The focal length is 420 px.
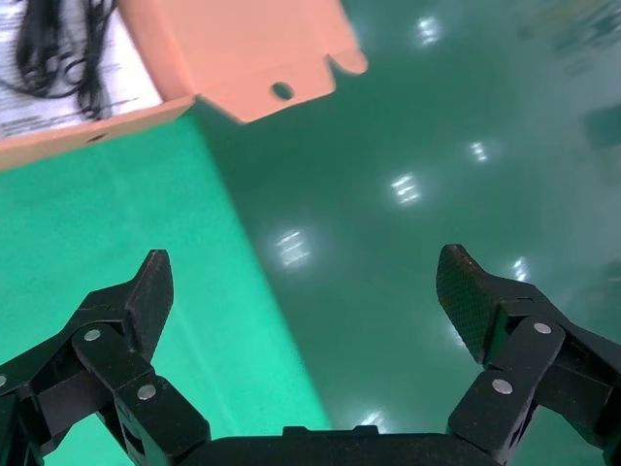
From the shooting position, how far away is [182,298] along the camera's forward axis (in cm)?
38.7

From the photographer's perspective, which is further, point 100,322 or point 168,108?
point 168,108

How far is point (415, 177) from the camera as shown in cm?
62.1

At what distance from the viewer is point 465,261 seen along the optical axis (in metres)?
0.137

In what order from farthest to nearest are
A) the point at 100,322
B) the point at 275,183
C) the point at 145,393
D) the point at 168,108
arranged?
the point at 275,183 → the point at 168,108 → the point at 100,322 → the point at 145,393

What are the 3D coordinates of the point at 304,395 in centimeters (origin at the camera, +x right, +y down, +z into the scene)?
(-0.8, 17.5, 45.3)

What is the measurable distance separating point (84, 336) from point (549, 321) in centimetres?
11.0

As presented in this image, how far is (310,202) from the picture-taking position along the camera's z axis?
50.5 cm

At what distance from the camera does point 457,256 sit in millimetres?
141

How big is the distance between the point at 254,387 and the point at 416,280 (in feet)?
0.947

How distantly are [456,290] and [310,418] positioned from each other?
365 mm

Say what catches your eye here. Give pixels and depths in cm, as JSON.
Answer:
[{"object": "box", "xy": [57, 141], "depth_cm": 30.5}]

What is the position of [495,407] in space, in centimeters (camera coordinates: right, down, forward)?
(3.3, 3.2, 7.8)

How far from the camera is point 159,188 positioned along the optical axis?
391mm

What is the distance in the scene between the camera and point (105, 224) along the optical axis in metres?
0.355

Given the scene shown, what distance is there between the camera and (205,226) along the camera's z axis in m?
0.415

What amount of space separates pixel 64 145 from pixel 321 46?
29.3 centimetres
